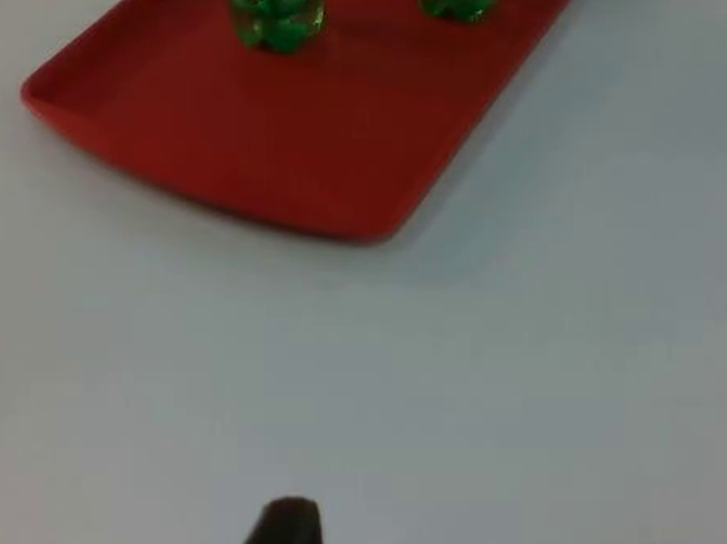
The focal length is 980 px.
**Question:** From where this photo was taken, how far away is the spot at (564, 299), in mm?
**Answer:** 509 mm.

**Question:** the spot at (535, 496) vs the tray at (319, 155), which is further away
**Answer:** The tray at (319, 155).

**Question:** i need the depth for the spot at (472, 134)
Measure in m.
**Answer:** 0.597 m.

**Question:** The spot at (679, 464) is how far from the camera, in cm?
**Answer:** 44.3 cm.

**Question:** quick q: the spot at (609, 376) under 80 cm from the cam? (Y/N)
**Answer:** Y.

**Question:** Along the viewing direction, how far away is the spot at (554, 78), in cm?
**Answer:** 63.1 cm.

